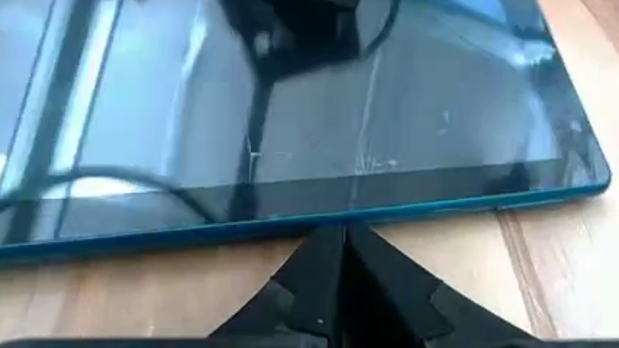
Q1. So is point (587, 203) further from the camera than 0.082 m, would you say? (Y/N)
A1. Y

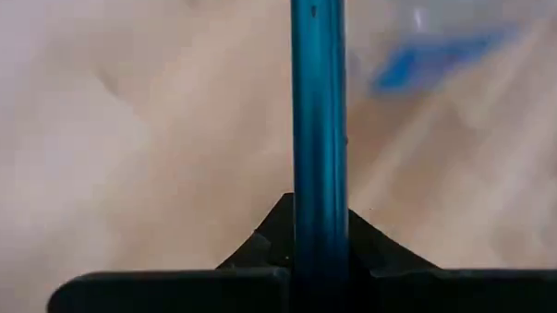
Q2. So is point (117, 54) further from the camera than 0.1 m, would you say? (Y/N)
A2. Y

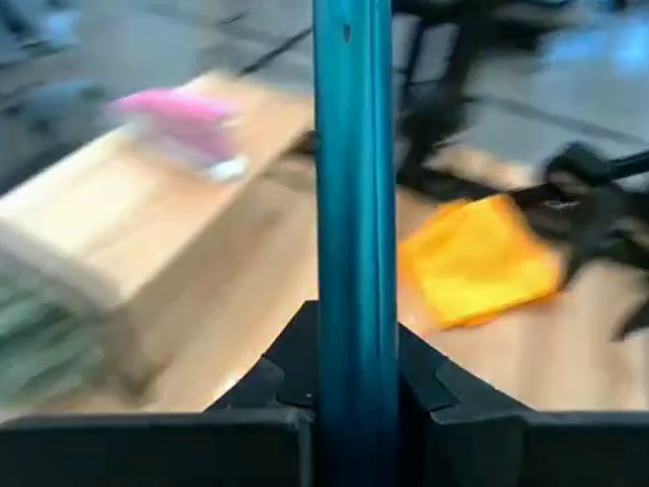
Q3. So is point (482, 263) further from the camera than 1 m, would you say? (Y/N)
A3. N

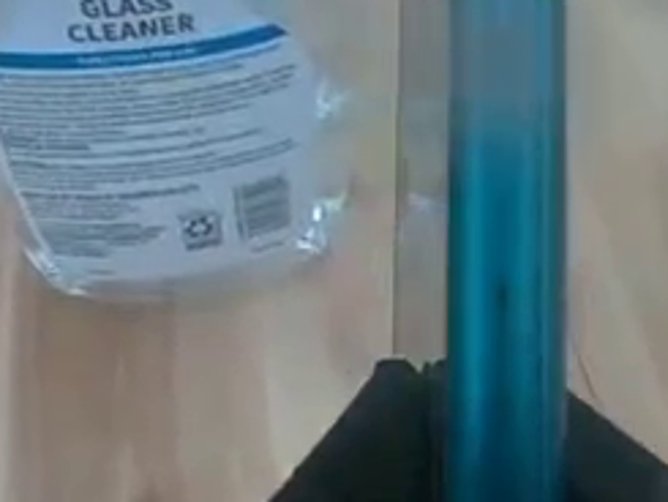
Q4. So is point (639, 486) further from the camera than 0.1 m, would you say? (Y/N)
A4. N

